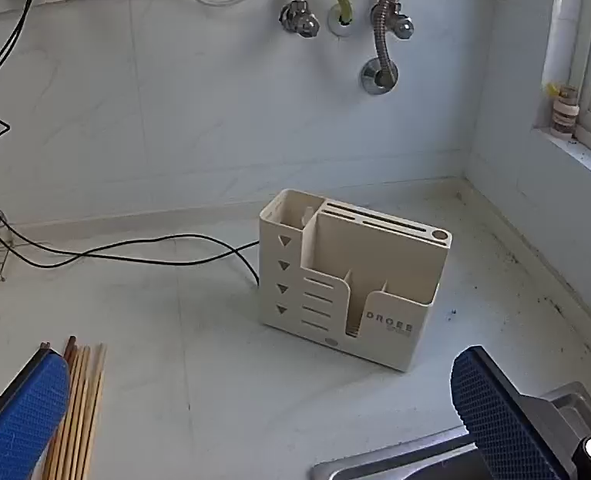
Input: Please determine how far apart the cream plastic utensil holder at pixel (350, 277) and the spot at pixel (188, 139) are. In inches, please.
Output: 13.8
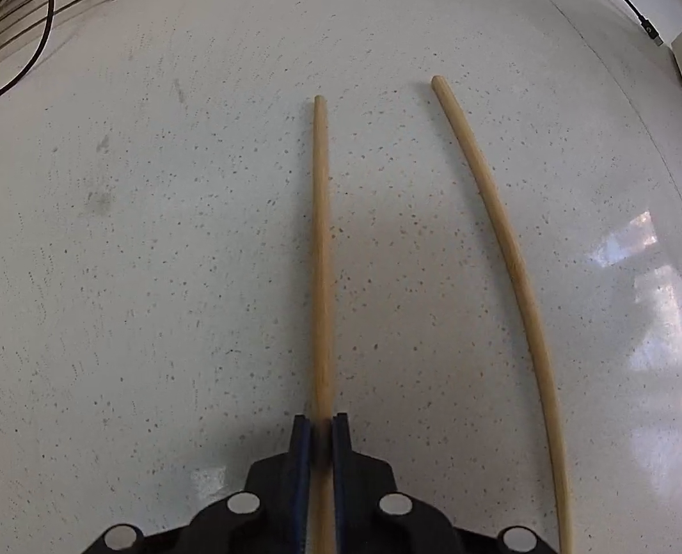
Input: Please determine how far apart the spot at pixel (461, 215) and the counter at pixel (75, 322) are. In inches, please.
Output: 6.3
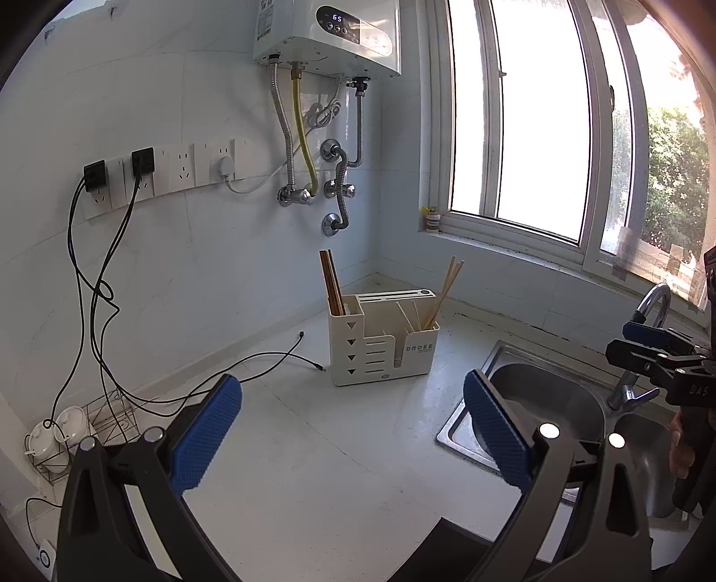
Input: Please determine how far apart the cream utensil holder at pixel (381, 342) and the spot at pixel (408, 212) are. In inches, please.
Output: 18.8
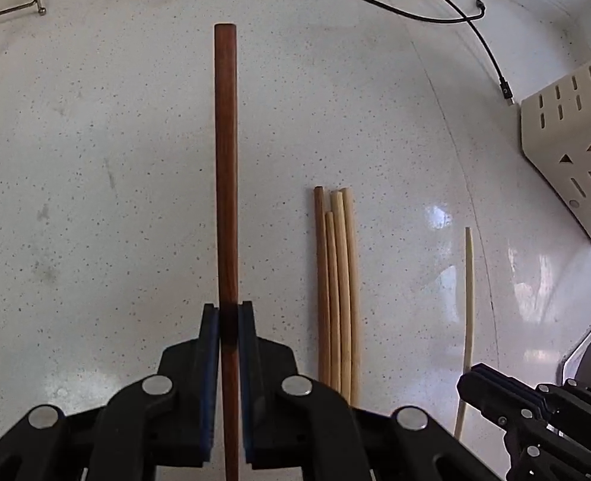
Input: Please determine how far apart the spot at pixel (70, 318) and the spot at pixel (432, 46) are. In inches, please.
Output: 14.2
